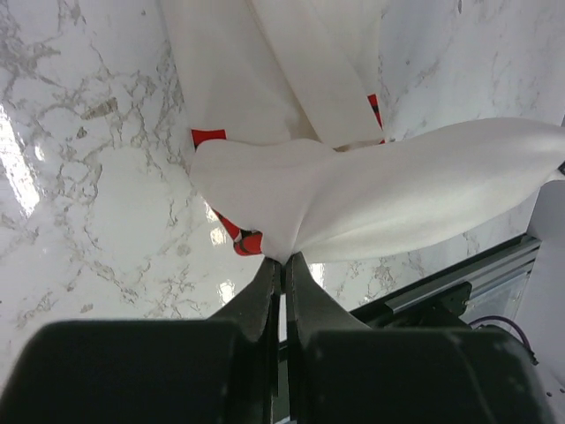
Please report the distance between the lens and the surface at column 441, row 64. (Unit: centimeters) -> 37.0cm
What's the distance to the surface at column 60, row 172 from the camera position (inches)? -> 9.6in
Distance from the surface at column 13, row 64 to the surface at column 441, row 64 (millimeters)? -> 377mm
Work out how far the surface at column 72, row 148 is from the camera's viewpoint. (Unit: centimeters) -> 24.2cm
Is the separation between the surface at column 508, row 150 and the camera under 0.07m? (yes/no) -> no
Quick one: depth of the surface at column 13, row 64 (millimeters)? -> 210mm
